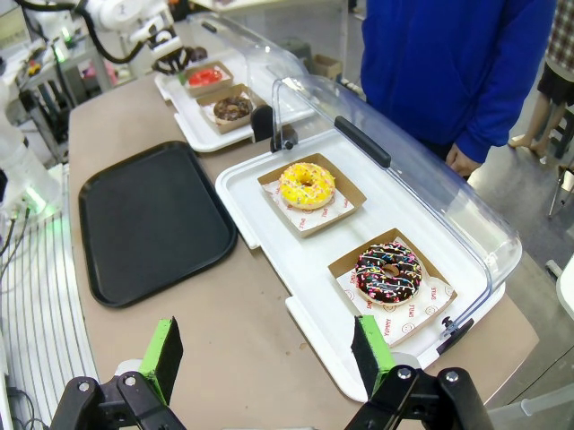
distance camera to the donut at x=204, y=75	81.0 cm
the tray at x=153, y=219 distance from viewpoint	55.1 cm
pixel x=561, y=250 range from camera	137.3 cm
pixel x=167, y=234 range from camera	52.9 cm
distance from the tray at x=153, y=219 to the donut at x=204, y=75	47.5 cm
camera-nearest of pixel x=514, y=179 and pixel x=401, y=199	Pixel x=401, y=199
distance from camera to pixel x=226, y=300	45.0 cm
depth reading for pixel x=532, y=152	187.6 cm
